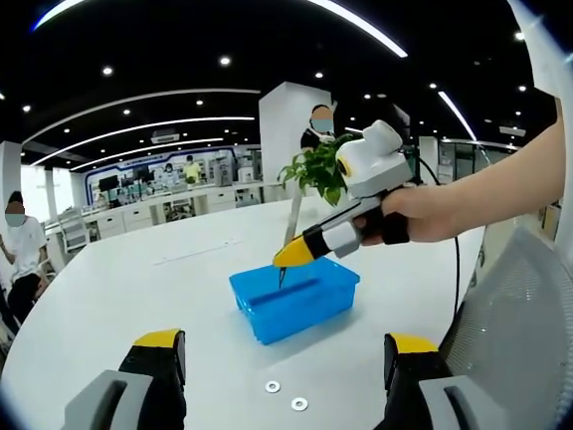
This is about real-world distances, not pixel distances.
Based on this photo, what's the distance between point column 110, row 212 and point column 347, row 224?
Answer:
About 280.9 cm.
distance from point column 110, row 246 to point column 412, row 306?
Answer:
About 102.2 cm.
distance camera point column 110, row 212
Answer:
About 191.5 cm.
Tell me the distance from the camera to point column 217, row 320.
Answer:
About 27.4 cm.
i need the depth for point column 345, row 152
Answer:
About 21.3 cm.
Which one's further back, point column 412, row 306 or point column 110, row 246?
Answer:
Point column 110, row 246.
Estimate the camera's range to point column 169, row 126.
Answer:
About 440.7 cm.
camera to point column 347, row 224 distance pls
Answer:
About 19.4 cm.
